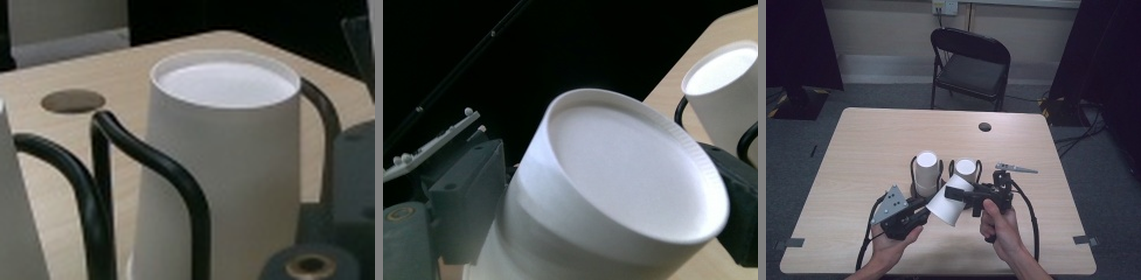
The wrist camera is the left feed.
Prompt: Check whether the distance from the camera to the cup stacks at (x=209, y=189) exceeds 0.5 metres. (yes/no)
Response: No.

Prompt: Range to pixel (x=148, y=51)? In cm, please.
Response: 65.4 centimetres.

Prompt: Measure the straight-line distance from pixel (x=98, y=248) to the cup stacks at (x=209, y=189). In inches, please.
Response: Best guess: 2.0 inches.

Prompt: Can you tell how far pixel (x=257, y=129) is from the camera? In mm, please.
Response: About 206 millimetres from the camera.

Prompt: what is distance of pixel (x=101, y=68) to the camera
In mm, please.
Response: I'd say 607 millimetres.

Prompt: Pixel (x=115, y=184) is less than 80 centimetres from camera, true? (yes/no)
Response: Yes.

